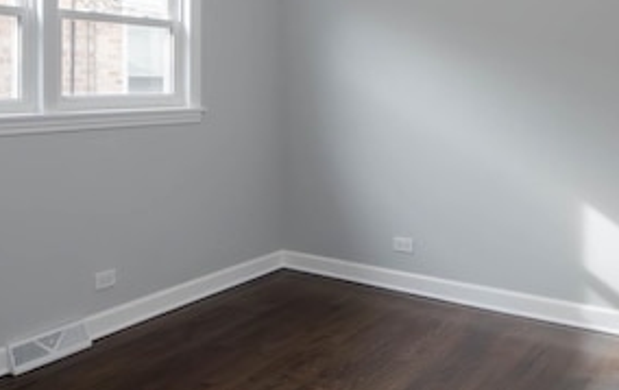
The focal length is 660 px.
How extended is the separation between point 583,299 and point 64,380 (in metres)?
2.68

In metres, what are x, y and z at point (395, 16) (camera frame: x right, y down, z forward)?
(0.55, -1.15, 4.13)

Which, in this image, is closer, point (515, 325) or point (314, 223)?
point (515, 325)

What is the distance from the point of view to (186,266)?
13.4 ft

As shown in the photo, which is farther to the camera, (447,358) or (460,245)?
(460,245)

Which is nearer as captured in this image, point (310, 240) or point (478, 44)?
point (478, 44)

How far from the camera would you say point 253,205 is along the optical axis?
4.59 m

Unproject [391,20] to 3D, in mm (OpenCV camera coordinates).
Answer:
(526, -1127, 4148)

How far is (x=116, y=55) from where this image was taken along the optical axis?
363 cm

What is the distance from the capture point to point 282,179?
15.8ft

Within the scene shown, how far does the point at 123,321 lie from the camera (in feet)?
12.1

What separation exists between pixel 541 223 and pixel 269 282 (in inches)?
70.8

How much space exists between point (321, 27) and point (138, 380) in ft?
8.36

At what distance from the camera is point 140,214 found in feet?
12.3

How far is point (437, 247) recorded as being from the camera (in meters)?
4.18

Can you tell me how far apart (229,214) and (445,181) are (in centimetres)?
141

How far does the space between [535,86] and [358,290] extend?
169cm

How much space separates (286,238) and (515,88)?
1982mm

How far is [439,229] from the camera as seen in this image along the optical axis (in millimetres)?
4151

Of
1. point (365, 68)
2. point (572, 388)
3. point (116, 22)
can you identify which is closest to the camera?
point (572, 388)

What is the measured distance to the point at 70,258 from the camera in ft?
11.1

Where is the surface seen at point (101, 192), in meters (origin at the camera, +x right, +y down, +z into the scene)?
(-1.10, -0.02, 3.51)

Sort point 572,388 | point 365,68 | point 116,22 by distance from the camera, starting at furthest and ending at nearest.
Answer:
point 365,68 > point 116,22 > point 572,388
